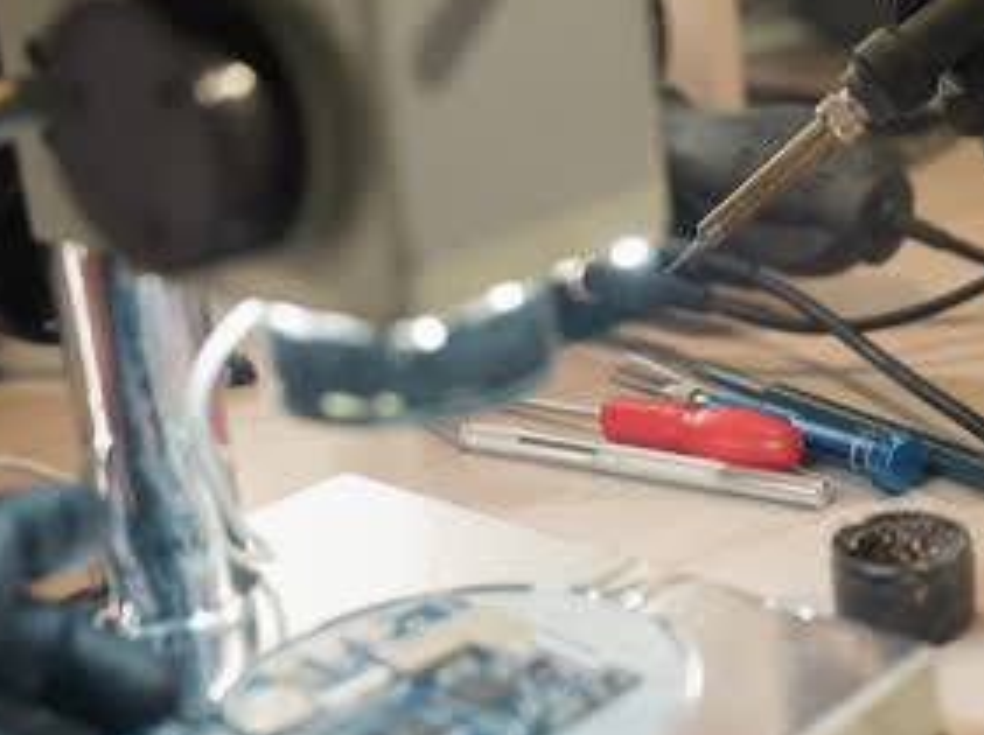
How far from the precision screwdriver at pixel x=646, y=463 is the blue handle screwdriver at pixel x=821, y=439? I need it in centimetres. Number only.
6.4
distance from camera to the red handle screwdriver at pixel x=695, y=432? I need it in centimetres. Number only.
101.5
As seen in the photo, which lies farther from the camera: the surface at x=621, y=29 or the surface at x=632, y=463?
surface at x=632, y=463
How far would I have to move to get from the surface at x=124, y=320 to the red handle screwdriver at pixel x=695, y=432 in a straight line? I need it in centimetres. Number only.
23.7
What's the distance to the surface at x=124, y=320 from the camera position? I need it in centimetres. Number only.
85.3
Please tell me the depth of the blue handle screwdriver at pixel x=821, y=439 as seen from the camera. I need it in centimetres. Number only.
101.4
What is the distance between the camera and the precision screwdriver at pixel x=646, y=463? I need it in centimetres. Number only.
101.2
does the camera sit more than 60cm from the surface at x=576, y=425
Yes.
